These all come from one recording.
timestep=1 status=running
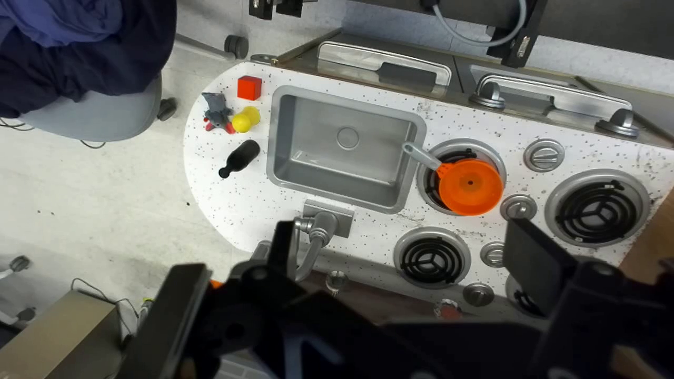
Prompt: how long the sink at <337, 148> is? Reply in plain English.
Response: That's around 25.1 cm.

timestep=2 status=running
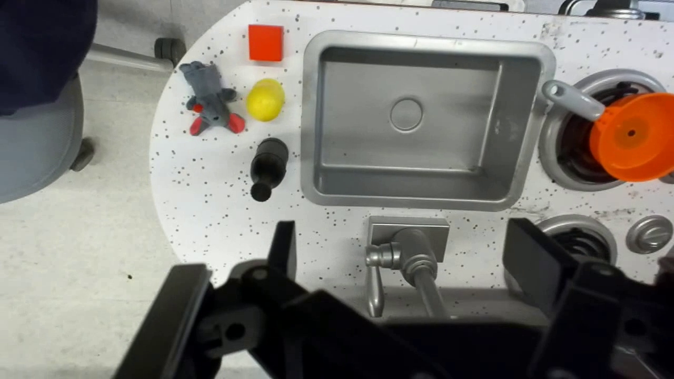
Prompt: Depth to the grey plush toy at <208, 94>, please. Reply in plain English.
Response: Around 35.8 cm.

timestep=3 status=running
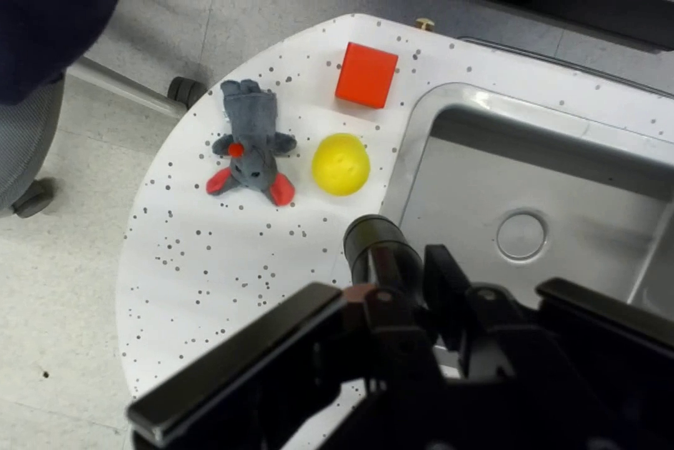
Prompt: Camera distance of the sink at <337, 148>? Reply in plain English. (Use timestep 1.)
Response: Its depth is about 71.3 cm.

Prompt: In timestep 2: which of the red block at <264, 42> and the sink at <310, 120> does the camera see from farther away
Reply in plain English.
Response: The sink is farther.

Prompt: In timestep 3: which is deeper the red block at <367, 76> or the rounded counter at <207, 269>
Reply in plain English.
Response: The rounded counter is further.

